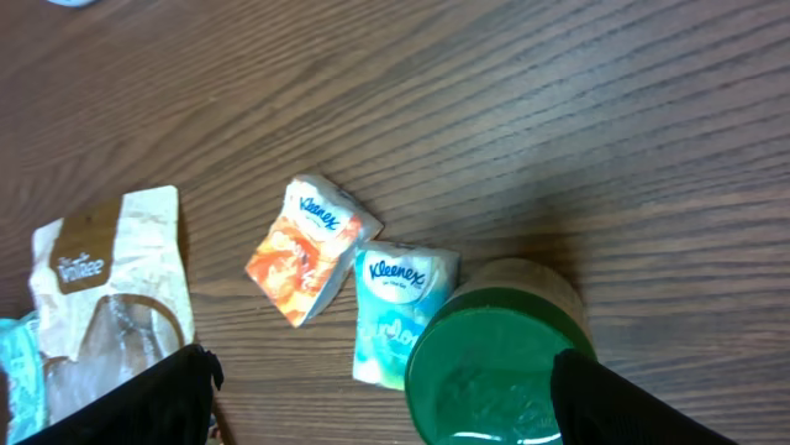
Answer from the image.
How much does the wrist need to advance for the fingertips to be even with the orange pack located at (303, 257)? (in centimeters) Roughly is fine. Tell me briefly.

About 12 cm, forward only.

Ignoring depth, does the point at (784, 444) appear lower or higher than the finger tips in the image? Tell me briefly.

The point at (784, 444) is lower in the image.

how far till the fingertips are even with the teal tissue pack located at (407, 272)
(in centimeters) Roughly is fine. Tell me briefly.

That'd be 10 cm.

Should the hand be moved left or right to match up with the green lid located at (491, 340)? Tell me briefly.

Right!

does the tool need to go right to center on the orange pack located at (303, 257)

no

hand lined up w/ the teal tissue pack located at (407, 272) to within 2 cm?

no

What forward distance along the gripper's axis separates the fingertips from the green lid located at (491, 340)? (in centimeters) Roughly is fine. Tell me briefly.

3 cm or so.

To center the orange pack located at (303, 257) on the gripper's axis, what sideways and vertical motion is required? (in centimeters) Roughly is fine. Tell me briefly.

Shift 5 cm to the left and 4 cm down.

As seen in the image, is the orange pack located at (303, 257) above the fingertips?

Yes.

